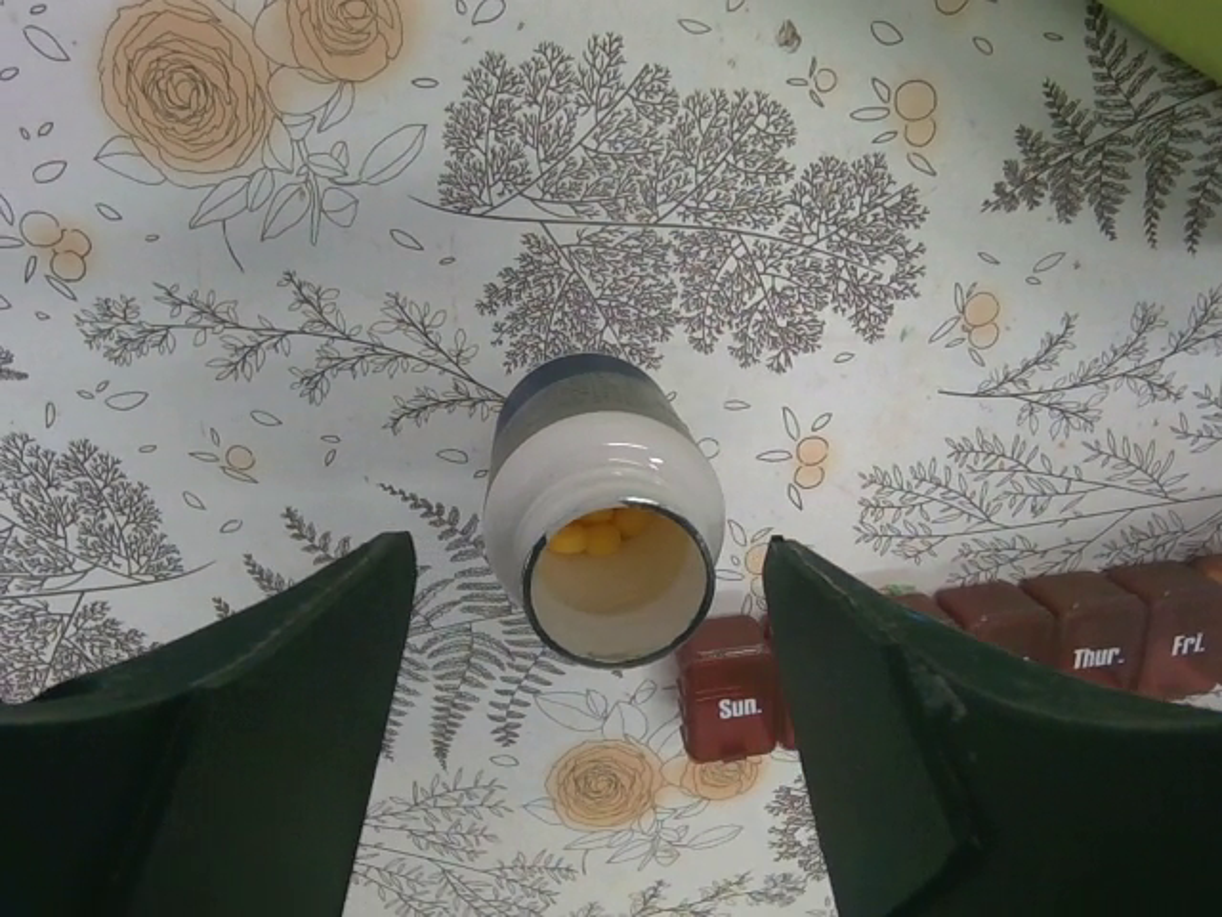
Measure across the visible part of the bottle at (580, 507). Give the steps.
Real size ≈ 4.6 cm
Opposite edges: (488, 496), (725, 526)
Size in the image = √((725 - 488)² + (526 - 496)²) = 239 px
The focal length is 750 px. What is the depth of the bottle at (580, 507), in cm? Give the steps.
Depth = focal length × real size / size in the image = 750 × 4.6 / 239 = 14.4 cm
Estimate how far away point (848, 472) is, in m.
0.224
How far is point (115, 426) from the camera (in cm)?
20.1
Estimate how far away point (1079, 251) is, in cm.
20.6
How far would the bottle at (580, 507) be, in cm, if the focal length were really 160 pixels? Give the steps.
Depth = focal length × real size / size in the image = 160 × 4.6 / 239 = 3.1 cm
